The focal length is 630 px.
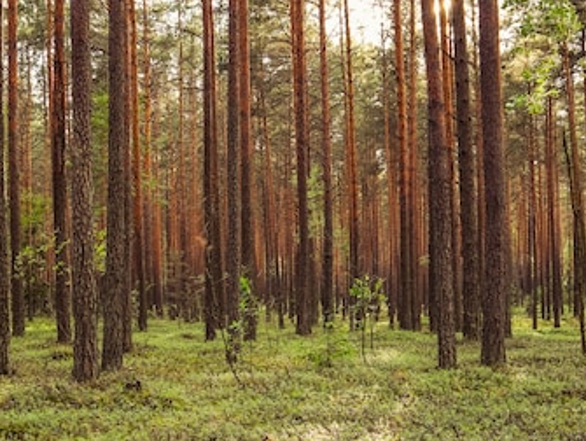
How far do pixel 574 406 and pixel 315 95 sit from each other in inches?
929

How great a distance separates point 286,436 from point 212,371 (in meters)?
5.59

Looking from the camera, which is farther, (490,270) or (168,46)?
(168,46)

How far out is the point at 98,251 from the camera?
22.6 metres

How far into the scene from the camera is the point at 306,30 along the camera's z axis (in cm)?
2535

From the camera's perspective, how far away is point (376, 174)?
3851 centimetres

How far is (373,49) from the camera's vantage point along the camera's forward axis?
30131 millimetres

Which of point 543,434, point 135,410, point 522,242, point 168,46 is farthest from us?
point 522,242

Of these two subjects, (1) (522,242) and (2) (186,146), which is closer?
(2) (186,146)

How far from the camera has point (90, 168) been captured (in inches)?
451

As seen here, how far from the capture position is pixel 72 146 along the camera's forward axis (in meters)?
11.2

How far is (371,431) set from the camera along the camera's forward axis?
7782mm

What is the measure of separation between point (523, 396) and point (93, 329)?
294 inches

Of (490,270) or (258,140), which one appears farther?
(258,140)

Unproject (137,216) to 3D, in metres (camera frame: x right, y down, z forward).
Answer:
(-5.06, -0.11, 20.20)

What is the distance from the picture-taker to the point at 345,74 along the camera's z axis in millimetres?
23007

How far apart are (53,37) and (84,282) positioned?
32.1ft

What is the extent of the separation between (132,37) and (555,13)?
580 inches

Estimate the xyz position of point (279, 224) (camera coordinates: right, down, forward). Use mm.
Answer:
(-880, 340, 37770)

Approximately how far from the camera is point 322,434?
759cm

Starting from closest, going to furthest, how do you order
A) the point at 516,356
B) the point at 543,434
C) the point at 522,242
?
the point at 543,434 → the point at 516,356 → the point at 522,242

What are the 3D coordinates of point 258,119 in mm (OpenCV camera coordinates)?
(-1855, -5091, 33095)

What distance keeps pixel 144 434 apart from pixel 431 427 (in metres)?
3.67
